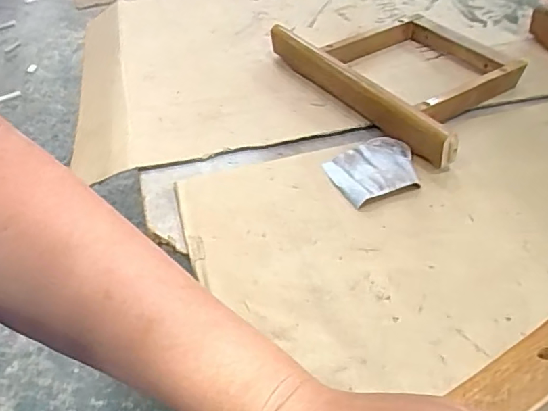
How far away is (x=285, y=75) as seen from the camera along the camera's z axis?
1063 mm

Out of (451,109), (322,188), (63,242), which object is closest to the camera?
(63,242)

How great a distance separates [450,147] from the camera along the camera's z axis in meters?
0.79

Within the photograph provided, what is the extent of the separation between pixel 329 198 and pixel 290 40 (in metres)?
0.40

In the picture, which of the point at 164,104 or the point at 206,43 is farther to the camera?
the point at 206,43

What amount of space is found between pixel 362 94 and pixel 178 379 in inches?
29.43

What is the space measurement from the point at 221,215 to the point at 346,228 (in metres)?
0.18

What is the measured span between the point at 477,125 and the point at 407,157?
169 millimetres

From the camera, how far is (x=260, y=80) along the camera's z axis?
107.3 centimetres

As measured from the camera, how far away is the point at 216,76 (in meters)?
1.09

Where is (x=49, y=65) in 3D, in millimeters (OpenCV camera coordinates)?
(-1143, -713, 2630)

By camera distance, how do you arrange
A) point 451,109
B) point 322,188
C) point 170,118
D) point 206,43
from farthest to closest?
point 206,43 > point 170,118 > point 451,109 > point 322,188

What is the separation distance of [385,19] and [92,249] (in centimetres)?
105.5

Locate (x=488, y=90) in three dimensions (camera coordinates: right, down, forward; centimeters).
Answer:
(38.5, -20.5, 92.7)

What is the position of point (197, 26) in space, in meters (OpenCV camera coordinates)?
(-0.191, -0.445, 1.287)

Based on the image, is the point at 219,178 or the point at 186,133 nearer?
the point at 219,178

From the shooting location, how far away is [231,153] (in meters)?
0.88

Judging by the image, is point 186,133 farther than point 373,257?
Yes

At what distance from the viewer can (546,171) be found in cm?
81.5

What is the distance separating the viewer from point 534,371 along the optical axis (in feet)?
0.85

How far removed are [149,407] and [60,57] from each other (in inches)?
77.88

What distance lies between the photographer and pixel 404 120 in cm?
82.9

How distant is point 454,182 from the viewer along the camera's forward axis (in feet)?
2.63
